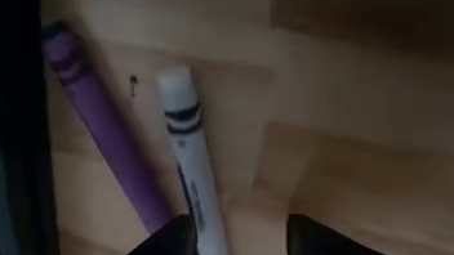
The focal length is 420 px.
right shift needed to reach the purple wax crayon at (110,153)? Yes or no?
no
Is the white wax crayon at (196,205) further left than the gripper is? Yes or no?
yes
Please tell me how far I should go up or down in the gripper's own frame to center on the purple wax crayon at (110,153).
0.021 m up
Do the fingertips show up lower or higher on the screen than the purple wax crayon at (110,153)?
lower
